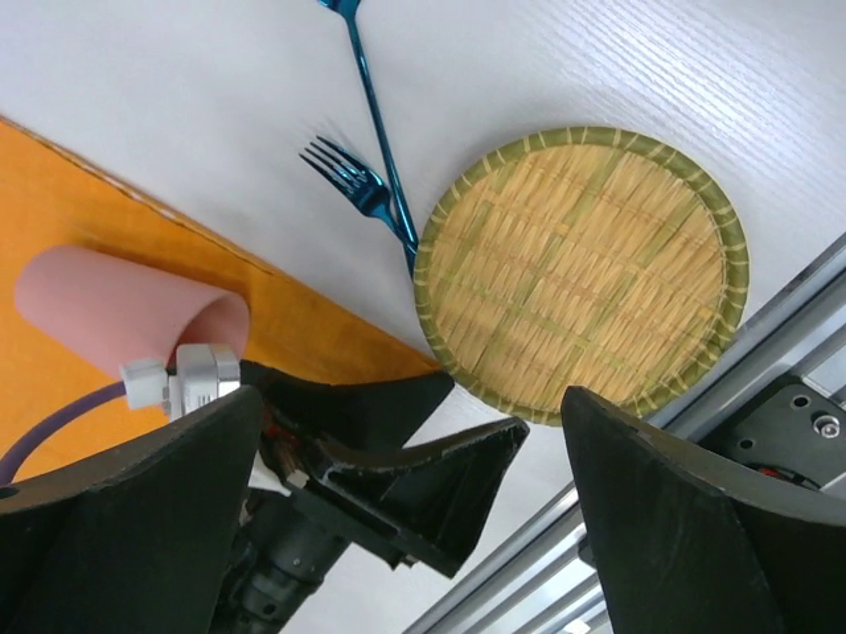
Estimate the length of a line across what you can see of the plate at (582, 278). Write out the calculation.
Actual size: about 17.6 cm
Opposite edges: (416, 293), (747, 255)
Apparent size = sqrt((747 - 416)^2 + (293 - 255)^2) = 333 px
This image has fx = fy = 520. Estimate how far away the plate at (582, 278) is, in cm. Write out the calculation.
Distance from the camera = focal length * actual size / apparent size = 520 * 17.6 / 333 = 27.5 cm
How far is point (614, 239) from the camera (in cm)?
28.2
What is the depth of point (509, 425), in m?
0.274
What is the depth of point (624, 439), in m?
0.105
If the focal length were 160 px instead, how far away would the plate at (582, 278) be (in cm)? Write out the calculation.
Distance from the camera = focal length * actual size / apparent size = 160 * 17.6 / 333 = 8.5 cm
